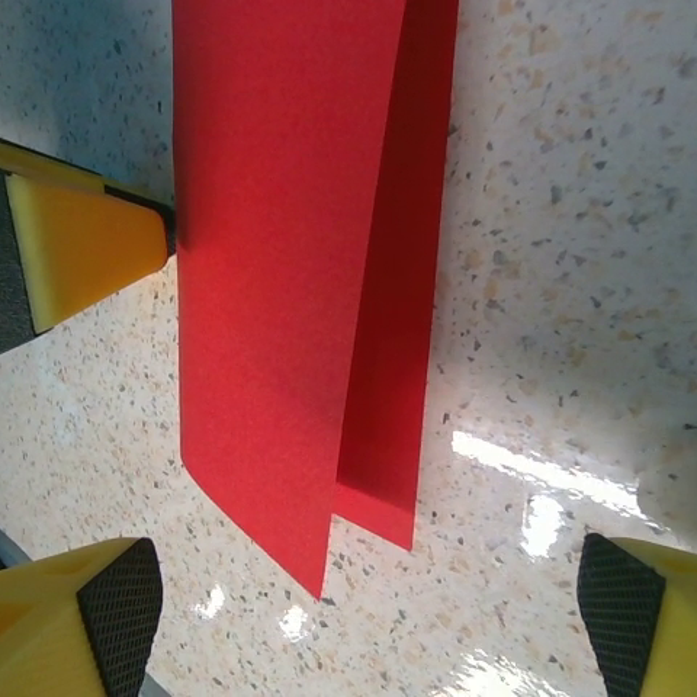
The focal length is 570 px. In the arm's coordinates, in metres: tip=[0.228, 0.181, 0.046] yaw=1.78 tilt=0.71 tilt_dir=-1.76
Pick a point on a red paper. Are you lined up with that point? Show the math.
Red paper: pixel (312, 102)
Going straight down, the gripper lands at: (487, 481)
Error right in the picture ≈ -0.042 m
Error up in the picture ≈ 0.082 m
Picture right, in the arm's axes = (cos(yaw), sin(yaw)) = (cos(1.78), sin(1.78)) = (-0.208, 0.978)
Picture up, in the arm's axes = (-sin(yaw), cos(yaw)) = (-0.978, -0.208)
Move = error right * picture right + error up * picture up = -0.042 * (-0.208, 0.978) + 0.082 * (-0.978, -0.208) = (-0.071, -0.058) m
Goal = tip + move = (0.228, 0.181) + (-0.071, -0.058) = (0.157, 0.123) m
Length of the move = sqrt((-0.071)^2 + (-0.058)^2) = 0.092 m
Lined up (within 0.02 m)? 0.092 >= 0.02, so no
